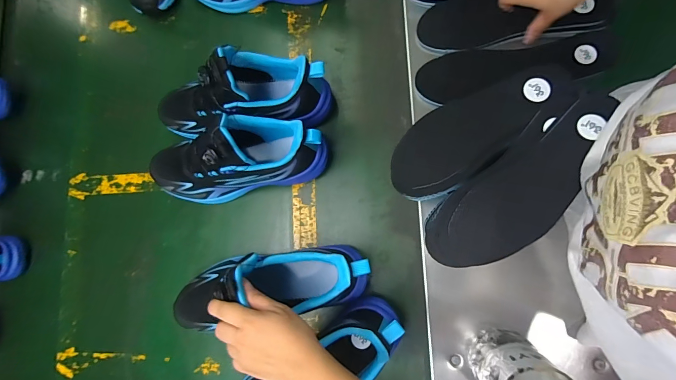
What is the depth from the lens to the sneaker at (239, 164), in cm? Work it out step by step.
Edge pixels: (151, 176), (321, 134)
True span across the view ≈ 24.9 cm
Span in pixels = √((321 - 151)² + (176 - 134)²) = 175 px
Focal length ≈ 330 px
Distance from the camera = focal length × true span / span in pixels = 330 × 24.9 / 175 = 47.0 cm
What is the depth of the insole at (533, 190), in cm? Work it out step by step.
Edge pixels: (433, 259), (618, 100)
True span across the view ≈ 25.6 cm
Span in pixels = √((618 - 433)² + (259 - 100)²) = 244 px
Distance from the camera = focal length × true span / span in pixels = 330 × 25.6 / 244 = 34.6 cm
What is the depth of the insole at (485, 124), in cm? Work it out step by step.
Edge pixels: (396, 190), (557, 66)
True span across the view ≈ 22.7 cm
Span in pixels = √((557 - 396)² + (190 - 66)²) = 203 px
Distance from the camera = focal length × true span / span in pixels = 330 × 22.7 / 203 = 36.9 cm
